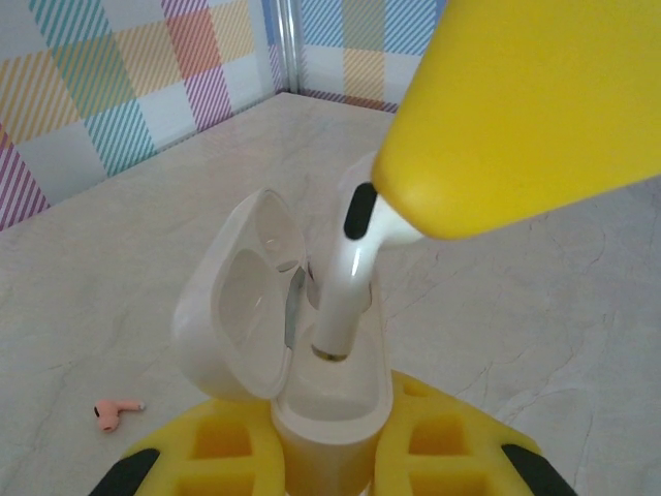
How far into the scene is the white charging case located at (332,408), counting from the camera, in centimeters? 6
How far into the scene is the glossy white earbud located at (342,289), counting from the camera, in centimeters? 7
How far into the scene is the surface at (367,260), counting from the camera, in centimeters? 6
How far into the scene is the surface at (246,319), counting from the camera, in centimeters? 7
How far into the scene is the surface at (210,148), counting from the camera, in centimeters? 63
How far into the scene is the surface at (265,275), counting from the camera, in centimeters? 8
